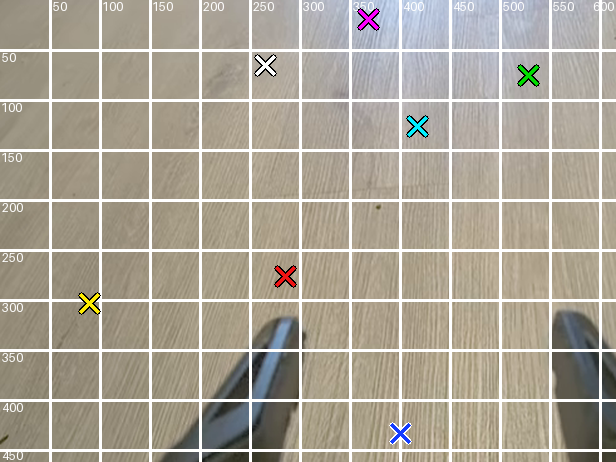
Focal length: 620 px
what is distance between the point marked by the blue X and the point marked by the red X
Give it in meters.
0.182
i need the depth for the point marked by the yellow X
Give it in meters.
0.597
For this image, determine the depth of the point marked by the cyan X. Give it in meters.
0.640
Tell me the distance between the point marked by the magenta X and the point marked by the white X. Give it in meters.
0.152
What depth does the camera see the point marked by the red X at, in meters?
0.548
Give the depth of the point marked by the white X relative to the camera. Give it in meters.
0.805
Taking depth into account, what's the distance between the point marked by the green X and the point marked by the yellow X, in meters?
0.494
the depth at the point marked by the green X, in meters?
0.647
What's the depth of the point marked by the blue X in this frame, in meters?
0.417
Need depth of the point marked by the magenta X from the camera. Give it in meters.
0.823
